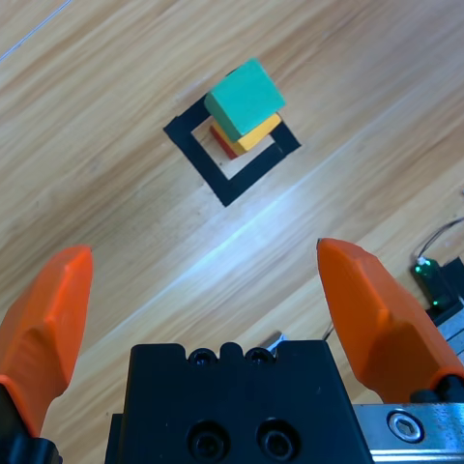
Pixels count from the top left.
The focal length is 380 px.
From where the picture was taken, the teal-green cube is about 10.6 in away.
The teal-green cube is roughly 1.9 in across.
